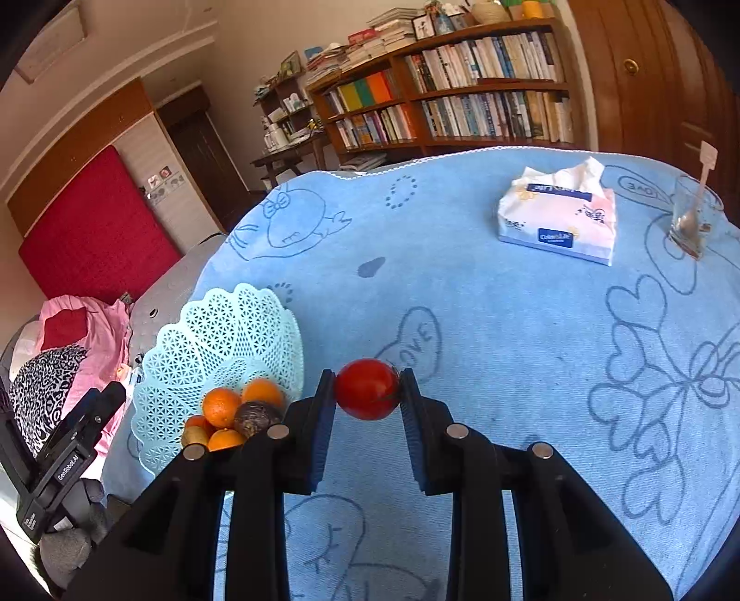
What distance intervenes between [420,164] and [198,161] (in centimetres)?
554.5

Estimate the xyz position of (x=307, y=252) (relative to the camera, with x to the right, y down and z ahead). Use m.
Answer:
(-0.085, -0.075, 0.398)

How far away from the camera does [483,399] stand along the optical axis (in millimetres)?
182

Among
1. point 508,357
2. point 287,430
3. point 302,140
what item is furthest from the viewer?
point 302,140

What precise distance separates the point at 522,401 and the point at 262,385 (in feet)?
0.655

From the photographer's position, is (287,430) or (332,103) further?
(332,103)

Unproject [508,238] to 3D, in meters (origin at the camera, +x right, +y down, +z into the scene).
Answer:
(0.147, -0.069, 0.267)

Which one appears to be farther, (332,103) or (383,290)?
(332,103)

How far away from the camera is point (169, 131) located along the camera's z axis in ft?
11.174

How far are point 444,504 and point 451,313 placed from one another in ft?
0.511

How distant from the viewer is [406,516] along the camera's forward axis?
14.4 centimetres

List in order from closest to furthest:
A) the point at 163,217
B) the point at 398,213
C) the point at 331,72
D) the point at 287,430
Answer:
the point at 287,430 → the point at 398,213 → the point at 331,72 → the point at 163,217

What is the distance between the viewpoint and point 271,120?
2289mm

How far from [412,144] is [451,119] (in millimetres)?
289

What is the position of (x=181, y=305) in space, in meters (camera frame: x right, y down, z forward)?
(-1.045, 0.005, 1.354)

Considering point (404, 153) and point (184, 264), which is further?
point (184, 264)

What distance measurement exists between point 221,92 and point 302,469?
483.7 centimetres

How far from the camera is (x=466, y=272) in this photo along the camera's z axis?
0.266 meters

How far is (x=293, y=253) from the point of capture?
0.394m

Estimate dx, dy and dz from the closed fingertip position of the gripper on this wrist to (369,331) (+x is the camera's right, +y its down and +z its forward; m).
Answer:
(0.001, -0.012, 0.133)

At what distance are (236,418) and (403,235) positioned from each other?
275 mm

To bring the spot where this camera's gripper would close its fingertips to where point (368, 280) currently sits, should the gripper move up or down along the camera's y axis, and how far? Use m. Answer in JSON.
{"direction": "up", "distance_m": 0.063}

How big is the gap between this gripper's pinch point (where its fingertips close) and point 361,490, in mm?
98

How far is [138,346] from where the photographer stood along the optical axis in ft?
4.035

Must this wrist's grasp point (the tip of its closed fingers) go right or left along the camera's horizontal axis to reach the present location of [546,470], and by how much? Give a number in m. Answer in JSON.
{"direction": "right", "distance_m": 0.046}

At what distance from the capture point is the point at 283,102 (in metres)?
1.916

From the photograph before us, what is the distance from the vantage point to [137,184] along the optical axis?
2328mm
